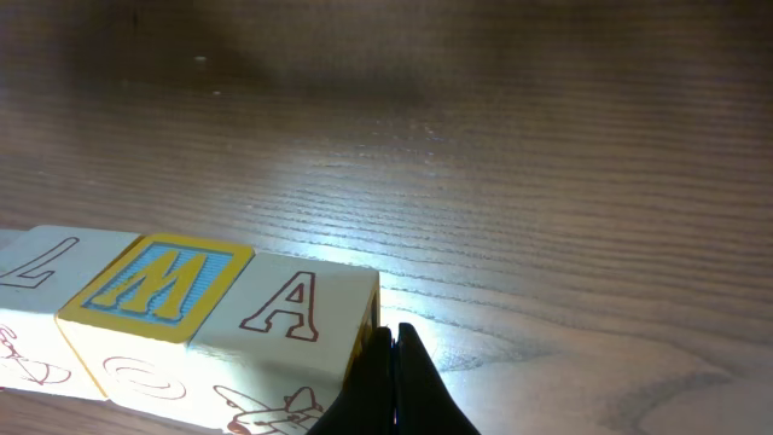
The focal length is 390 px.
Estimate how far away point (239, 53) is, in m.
0.188
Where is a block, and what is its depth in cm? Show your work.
Pixel: (54, 257)
Edge pixels: (48, 391), (71, 229)
Size in the image = √((71 − 48)² + (391 − 229)²) = 164 px
Physical size ≈ 4.4 cm
Distance = focal length × physical size ÷ size in the image = 390 × 4.4 ÷ 164 = 10.5 cm
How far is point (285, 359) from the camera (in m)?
0.077
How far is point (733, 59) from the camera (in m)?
0.160
